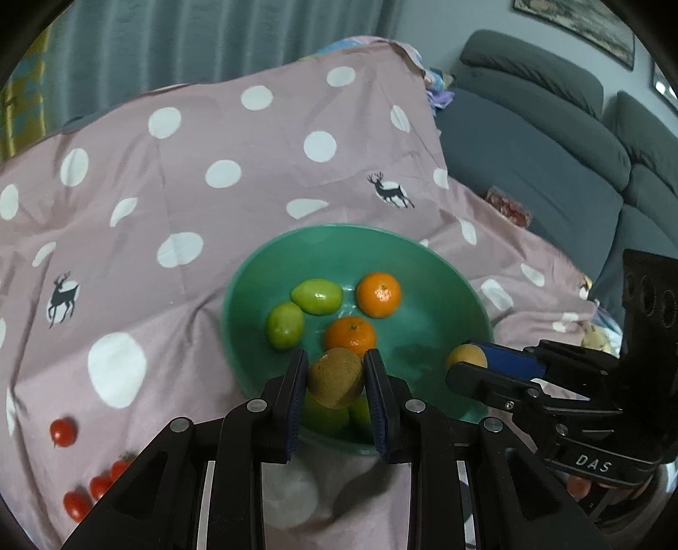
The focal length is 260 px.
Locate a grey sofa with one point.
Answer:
[551, 169]

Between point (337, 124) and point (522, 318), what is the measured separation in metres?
0.497

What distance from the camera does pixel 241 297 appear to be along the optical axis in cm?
18.6

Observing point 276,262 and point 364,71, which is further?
point 364,71

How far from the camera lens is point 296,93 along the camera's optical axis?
17.36 inches

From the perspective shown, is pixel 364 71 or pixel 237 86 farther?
pixel 364 71

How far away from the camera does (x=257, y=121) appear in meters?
0.429

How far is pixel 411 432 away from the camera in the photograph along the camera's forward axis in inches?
2.74

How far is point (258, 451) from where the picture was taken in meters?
0.064

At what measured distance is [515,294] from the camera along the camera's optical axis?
0.367 metres

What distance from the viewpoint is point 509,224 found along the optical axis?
48.1 centimetres

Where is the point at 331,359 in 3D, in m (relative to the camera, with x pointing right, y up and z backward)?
(-0.003, -0.031, -0.111)

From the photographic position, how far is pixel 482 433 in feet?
0.199

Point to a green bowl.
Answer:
[254, 296]

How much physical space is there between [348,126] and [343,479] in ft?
1.887

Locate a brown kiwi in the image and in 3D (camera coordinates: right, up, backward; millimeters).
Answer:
(336,378), at (0, -37, -106)

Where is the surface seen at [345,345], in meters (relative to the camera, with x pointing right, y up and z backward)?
(0.007, -0.046, -0.209)

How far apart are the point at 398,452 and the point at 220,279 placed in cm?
26.6

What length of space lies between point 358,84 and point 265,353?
0.567 m

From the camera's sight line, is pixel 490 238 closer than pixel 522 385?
No
